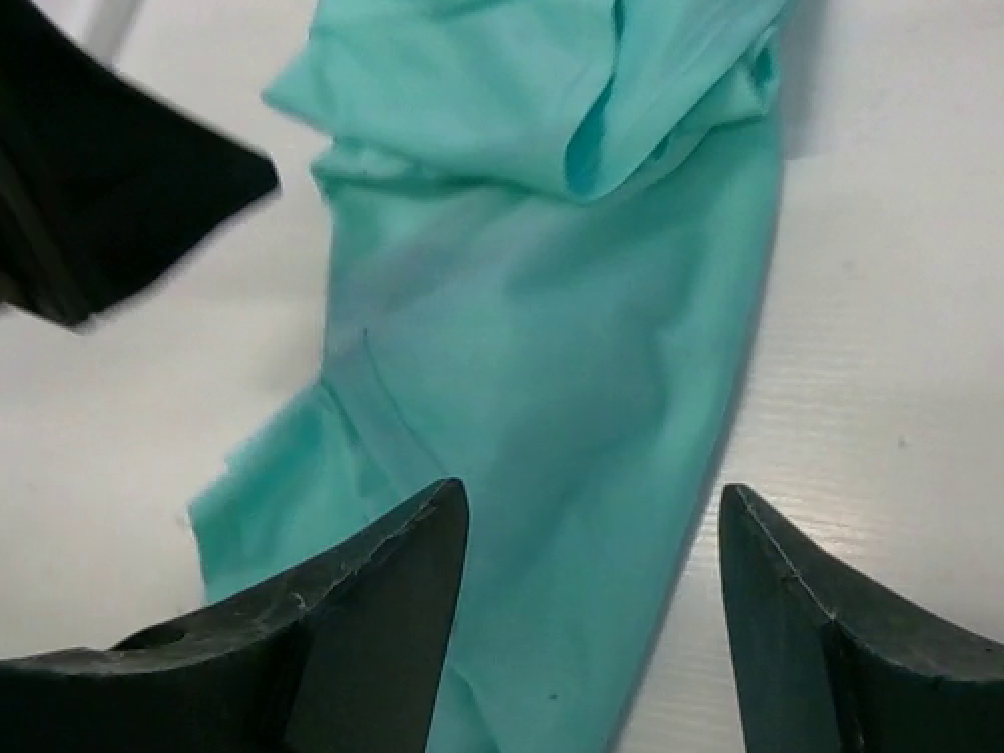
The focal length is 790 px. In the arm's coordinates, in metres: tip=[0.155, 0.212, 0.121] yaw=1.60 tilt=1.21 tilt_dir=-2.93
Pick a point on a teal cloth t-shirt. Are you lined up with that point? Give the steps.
Teal cloth t-shirt: pixel (542, 103)
Spot straight below the gripper: (751, 559)
Gap right in the image ≈ -0.056 m
Gap up in the image ≈ 0.153 m
Image right, in the arm's axes = (cos(yaw), sin(yaw)) = (cos(1.60), sin(1.60)) = (-0.029, 1.000)
Image up, in the arm's axes = (-sin(yaw), cos(yaw)) = (-1.000, -0.029)
Move = gap right × image right + gap up × image up = -0.056 × (-0.029, 1.000) + 0.153 × (-1.000, -0.029) = (-0.151, -0.060) m
New position = tip + move = (0.155, 0.212) + (-0.151, -0.060) = (0.004, 0.152) m
Distance to move = √((-0.151)² + (-0.060)²) = 0.162 m
Lined up (within 0.02 m)? 0.162 ≥ 0.02, so no
